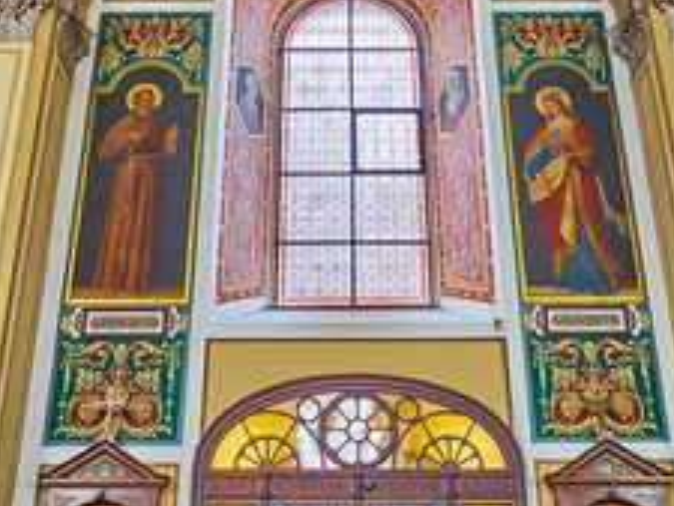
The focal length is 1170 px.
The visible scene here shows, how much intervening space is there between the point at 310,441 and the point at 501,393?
1258 millimetres

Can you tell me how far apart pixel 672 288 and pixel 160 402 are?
3373 millimetres

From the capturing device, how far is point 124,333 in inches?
302

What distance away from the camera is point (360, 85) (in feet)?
29.5

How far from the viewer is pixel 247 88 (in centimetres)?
872

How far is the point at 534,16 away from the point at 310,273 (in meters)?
2.58

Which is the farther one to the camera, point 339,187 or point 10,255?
point 339,187

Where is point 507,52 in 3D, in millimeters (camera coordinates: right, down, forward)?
(1266, -1488, 8518)

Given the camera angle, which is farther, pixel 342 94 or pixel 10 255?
pixel 342 94

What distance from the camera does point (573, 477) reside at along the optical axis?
724 cm

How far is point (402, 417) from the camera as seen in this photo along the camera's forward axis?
7.54 m

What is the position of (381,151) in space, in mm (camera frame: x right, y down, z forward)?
(339, -771, 8727)

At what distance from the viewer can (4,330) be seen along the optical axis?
7.05 meters

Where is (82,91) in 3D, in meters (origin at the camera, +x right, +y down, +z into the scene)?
(-1.84, -1.18, 8.40)

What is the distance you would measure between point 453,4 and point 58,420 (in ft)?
14.1

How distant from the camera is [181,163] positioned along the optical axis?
815 cm

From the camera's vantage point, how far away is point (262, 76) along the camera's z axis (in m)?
8.94

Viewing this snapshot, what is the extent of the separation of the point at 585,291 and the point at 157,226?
2.91m

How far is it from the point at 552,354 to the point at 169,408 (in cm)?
247

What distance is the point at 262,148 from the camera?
865 cm
